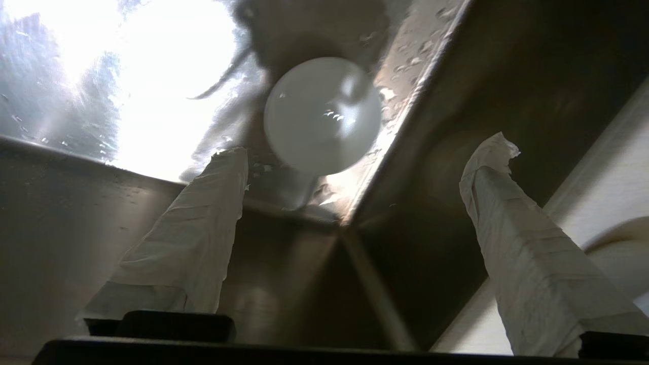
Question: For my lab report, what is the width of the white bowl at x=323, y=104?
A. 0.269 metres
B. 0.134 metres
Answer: B

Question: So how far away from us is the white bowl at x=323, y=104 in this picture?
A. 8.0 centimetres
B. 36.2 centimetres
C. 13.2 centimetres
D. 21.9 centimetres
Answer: B

